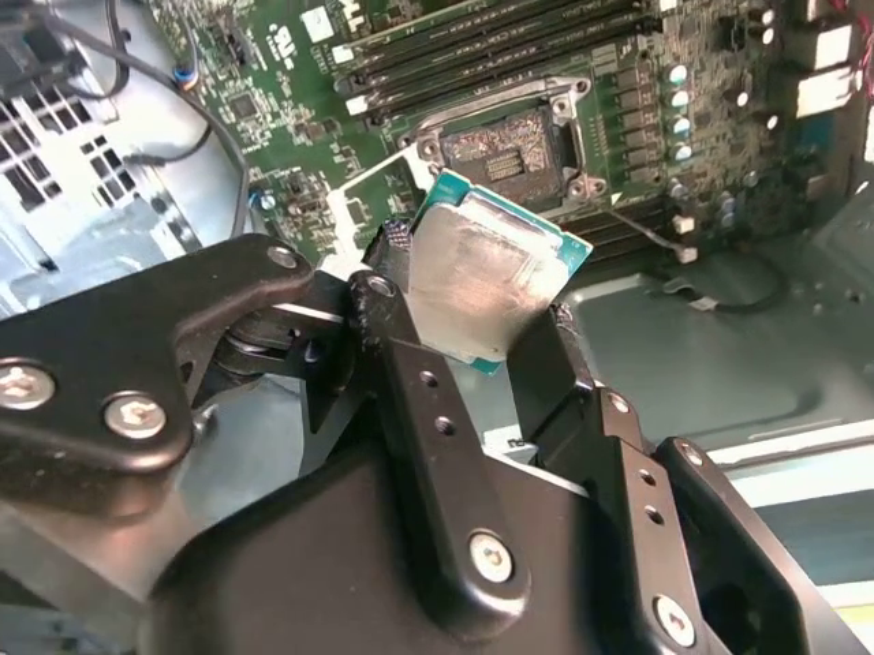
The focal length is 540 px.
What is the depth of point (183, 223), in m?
0.333
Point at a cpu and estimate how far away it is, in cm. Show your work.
Location: (478, 280)
Edges: (411, 242), (540, 310)
Span in pixels = sqrt((540 - 411)^2 + (310 - 242)^2) = 146 px
Real span: about 4.0 cm
Distance from the camera = focal length * real span / span in pixels = 540 * 4.0 / 146 = 14.8 cm
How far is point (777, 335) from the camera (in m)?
0.265
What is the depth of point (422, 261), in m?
0.142
